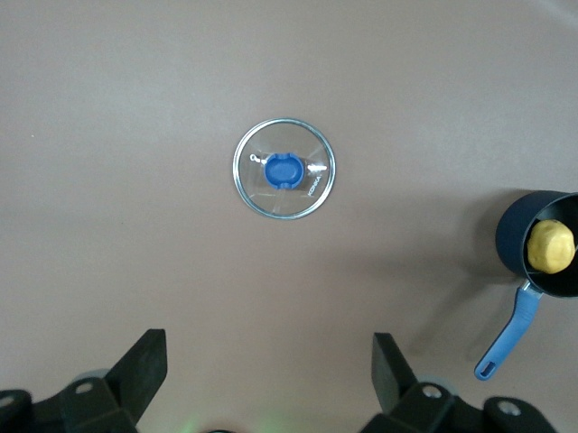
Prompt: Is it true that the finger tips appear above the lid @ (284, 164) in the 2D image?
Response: no

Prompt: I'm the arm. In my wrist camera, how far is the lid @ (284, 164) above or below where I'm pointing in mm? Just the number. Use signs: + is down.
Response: -115

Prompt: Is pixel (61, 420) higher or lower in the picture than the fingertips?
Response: lower

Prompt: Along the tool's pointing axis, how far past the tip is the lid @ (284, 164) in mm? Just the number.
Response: 388

